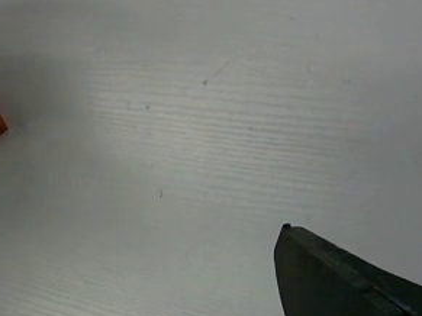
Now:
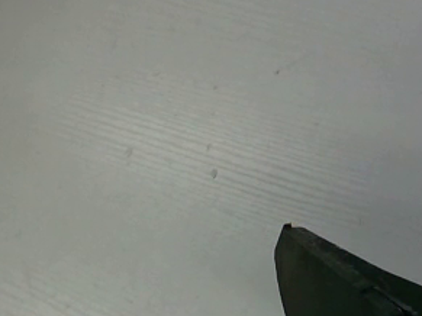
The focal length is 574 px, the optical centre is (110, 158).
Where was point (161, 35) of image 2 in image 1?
[89, 62]
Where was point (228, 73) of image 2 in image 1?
[158, 90]
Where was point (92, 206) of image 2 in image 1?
[50, 243]
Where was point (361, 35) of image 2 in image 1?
[280, 32]
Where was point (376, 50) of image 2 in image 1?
[296, 44]
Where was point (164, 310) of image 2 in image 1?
out of view
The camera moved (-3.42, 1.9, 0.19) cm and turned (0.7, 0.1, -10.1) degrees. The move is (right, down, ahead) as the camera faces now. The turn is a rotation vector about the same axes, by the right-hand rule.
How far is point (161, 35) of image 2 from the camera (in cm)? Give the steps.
In image 1: (89, 62)
Lens distortion: small
Corrected for the turn = (89, 62) rotated by (-0.7, -0.1, 10.1) degrees = (105, 67)
Disparity in x = 105 - 161 = -56 px
Pixels from centre = 105 - 110 = -5 px
Depth = (focal length · move right - pixels from centre · move ahead) / disparity = (574 · (-3.42) - (-5) · 0.19) / (-56) = (-1963.08 - (-0.95)) / (-56) = -1962.13 / (-56) = 35.0 cm
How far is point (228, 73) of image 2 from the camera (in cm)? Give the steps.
In image 1: (158, 90)
Lens distortion: small
Corrected for the turn = (158, 90) rotated by (-0.7, -0.1, 10.1) degrees = (167, 106)
Disparity in x = 167 - 228 = -61 px
Pixels from centre = 167 - 110 = 57 px
Depth = (focal length · move right - pixels from centre · move ahead) / disparity = (574 · (-3.42) - 57 · 0.19) / (-61) = (-1963.08 - 10.83) / (-61) = -1973.91 / (-61) = 32.4 cm
